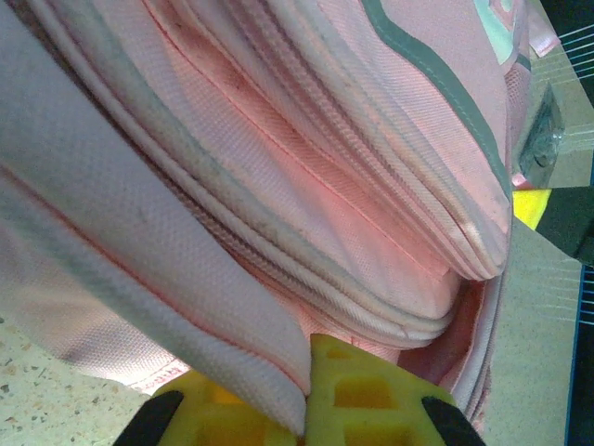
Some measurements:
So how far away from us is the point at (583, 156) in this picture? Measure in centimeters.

Maybe 62.7 cm.

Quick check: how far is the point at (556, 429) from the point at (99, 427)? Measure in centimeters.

That's roughly 65.7 cm.

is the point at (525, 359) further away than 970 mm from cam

No

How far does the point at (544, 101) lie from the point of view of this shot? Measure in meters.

It's about 0.502 m away.

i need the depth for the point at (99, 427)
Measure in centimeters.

Looks like 15.9 cm.

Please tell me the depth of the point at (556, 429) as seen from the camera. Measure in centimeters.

The point at (556, 429) sits about 54.5 cm away.

